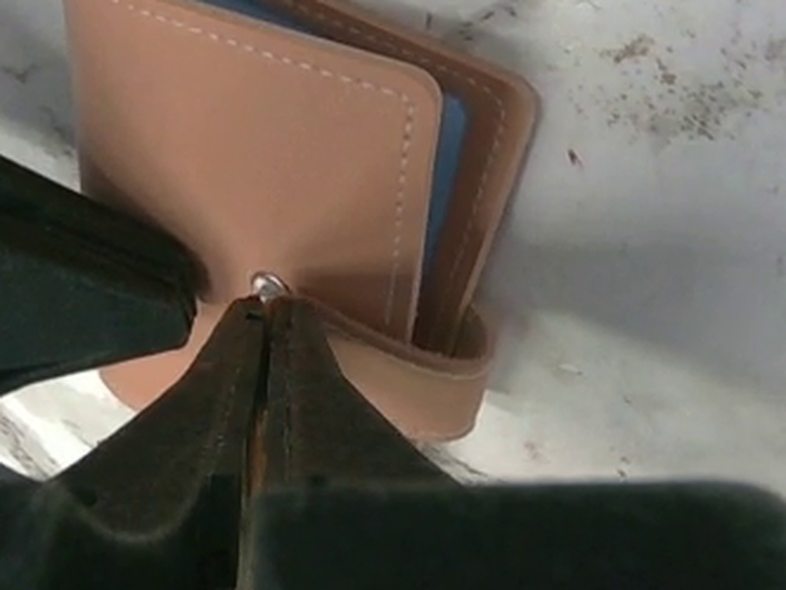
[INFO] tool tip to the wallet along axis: 0.5 in
